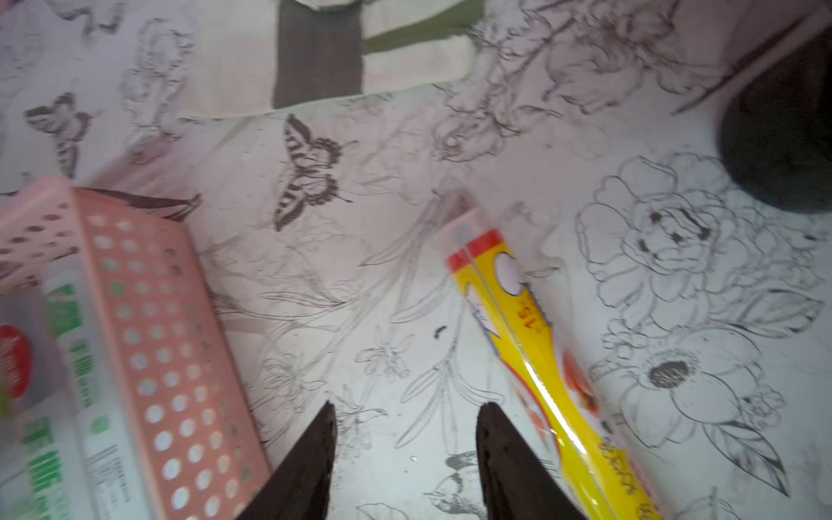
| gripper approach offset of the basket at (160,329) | 8.5 cm |
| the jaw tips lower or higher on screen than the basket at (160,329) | Lower |
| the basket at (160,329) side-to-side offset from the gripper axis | Left: 16.2 cm |
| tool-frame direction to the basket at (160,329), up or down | Down |
